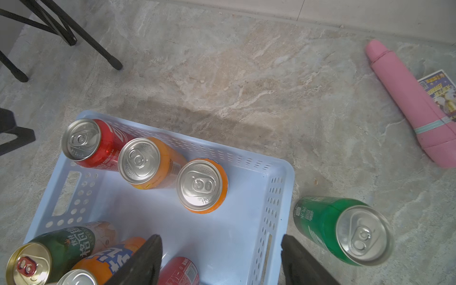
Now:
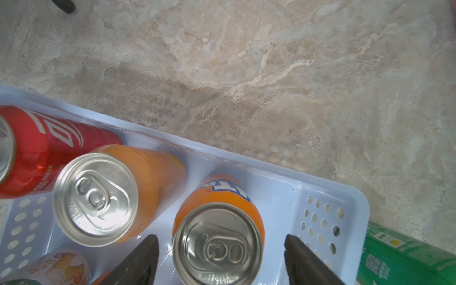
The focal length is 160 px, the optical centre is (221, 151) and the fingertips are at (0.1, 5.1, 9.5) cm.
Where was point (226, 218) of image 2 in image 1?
[204, 169]
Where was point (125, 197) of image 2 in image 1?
[153, 160]
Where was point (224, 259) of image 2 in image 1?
[202, 189]
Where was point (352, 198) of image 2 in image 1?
[284, 166]
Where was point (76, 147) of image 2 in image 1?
[124, 142]
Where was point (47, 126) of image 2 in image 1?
[113, 129]
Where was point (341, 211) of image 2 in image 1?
[281, 178]
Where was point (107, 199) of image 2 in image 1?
[144, 160]
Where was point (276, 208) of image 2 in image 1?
[251, 190]
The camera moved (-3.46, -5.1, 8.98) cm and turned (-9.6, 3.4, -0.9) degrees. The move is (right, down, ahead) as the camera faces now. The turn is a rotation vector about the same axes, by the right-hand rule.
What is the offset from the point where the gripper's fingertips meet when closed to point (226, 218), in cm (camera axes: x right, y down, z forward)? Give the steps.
Same point in image 1: (204, 169)
Lens distortion: small
With the camera's turn undone = (204, 169) rotated by (9.6, -3.4, 0.9) degrees = (194, 142)
Shift in y = 142 - 218 = -76 px
Pixels from centre = 142 - 151 = -9 px
Depth = (focal length * move down - pixels from centre * move ahead) / shift = (160 * (-5.1) - (-9) * 8.98) / (-76) = (-816 - (-80.82)) / (-76) = -735.18 / (-76) = 9.7 cm
Right of the camera ~ 0.3 cm
Down from the camera ~ 3.8 cm
From the fingertips = (right, down, depth) - fingertips = (0.3, 3.8, 9.7) - (0.1, 5.1, 9.5) = (0.2, -1.3, 0.2) cm
Between the fingers? maybe
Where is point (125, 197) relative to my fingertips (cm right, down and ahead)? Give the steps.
Same point in image 1: (153, 160)
Lens distortion: small
With the camera's turn undone = (153, 160) rotated by (9.6, -3.4, 0.9) degrees = (141, 132)
Shift in y = 132 - 197 = -65 px
Pixels from centre = 132 - 151 = -19 px
Depth = (focal length * move down - pixels from centre * move ahead) / shift = (160 * (-5.1) - (-19) * 8.98) / (-65) = (-816 - (-170.62)) / (-65) = -645.38 / (-65) = 9.9 cm
Right of the camera ~ -5.9 cm
Down from the camera ~ 2.7 cm
From the fingertips = (right, down, depth) - fingertips = (-5.9, 2.7, 9.9) - (0.1, 5.1, 9.5) = (-6.0, -2.4, 0.4) cm
Between the fingers? no
